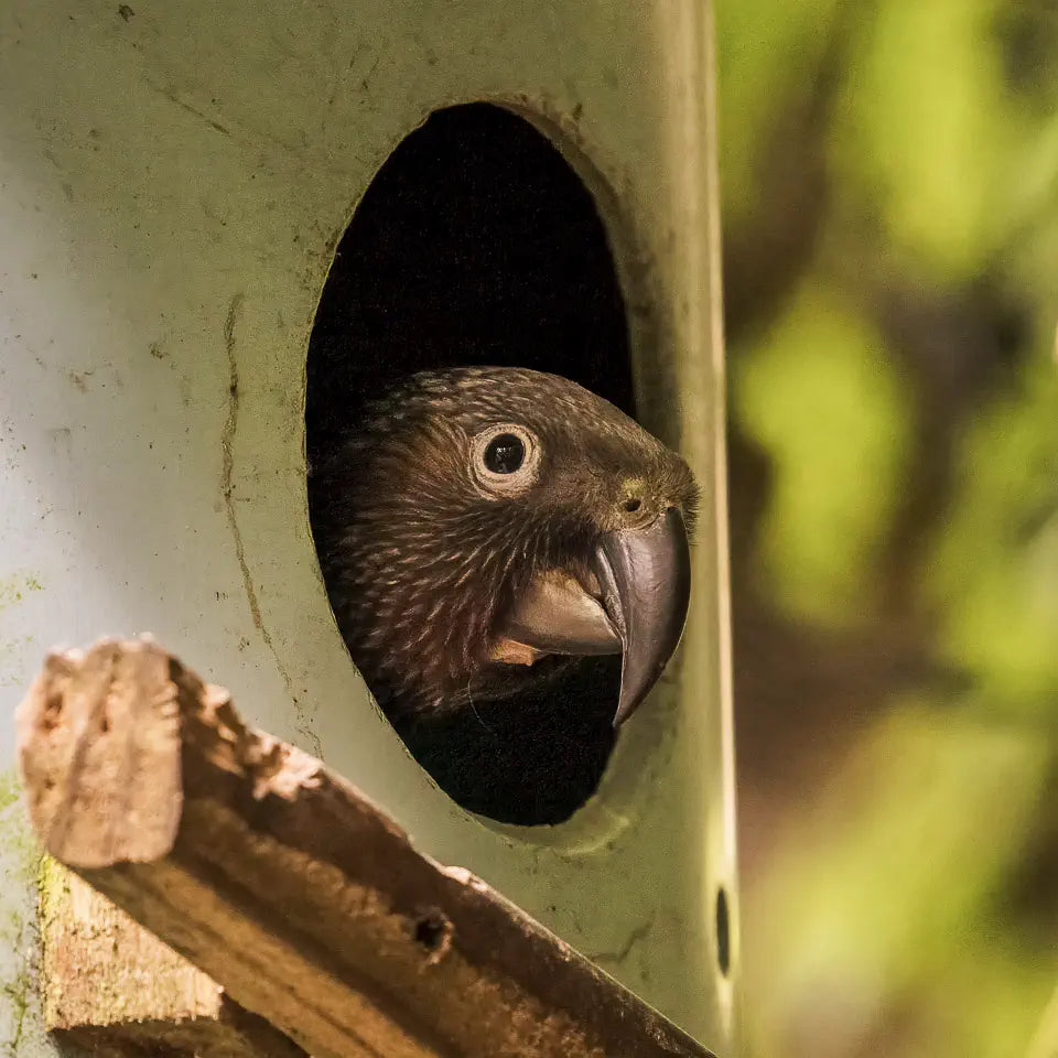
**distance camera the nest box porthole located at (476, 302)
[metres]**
around 0.389m

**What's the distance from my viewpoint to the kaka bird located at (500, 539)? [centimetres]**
around 39.3cm

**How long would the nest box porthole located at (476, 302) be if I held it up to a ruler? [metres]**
around 0.161m

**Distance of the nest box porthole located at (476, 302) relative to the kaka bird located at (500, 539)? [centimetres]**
around 5.5cm

